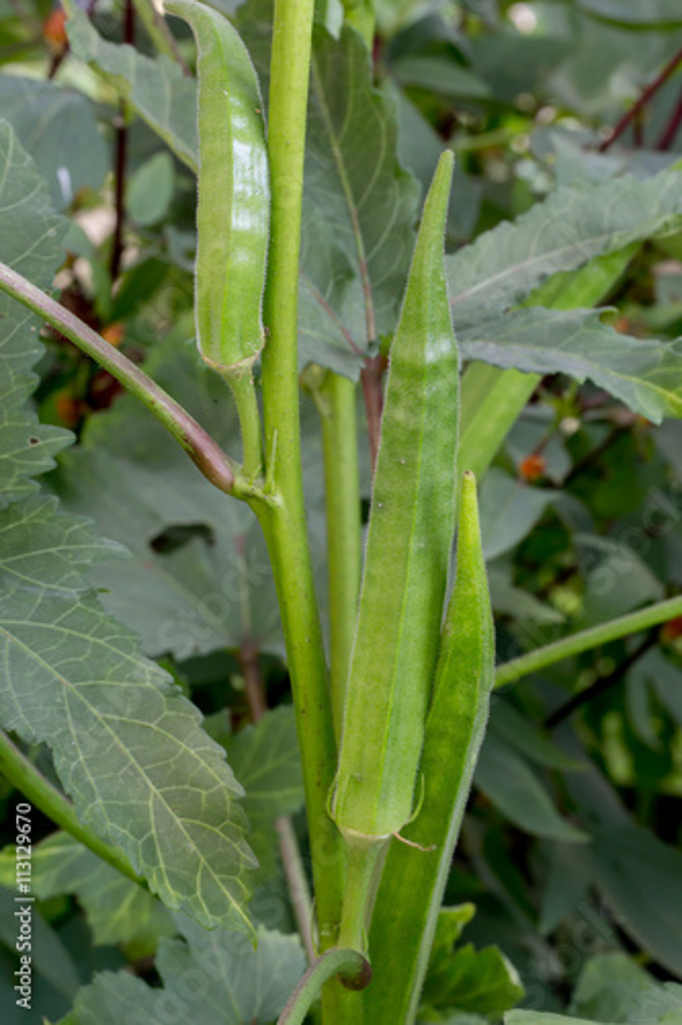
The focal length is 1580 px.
Tell me how long the large green okra pod seen at (406, 548) is, end to end. [centimeters] Just the number. 15.0
